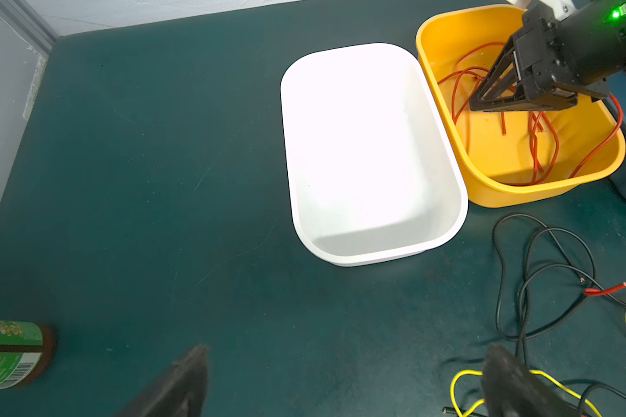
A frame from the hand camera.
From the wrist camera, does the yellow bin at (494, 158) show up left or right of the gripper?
Right.

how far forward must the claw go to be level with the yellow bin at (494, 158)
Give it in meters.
About 0.274 m.

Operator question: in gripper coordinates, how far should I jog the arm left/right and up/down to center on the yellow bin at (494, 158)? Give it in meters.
Right by 0.189 m, down by 0.031 m.

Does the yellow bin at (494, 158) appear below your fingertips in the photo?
No.

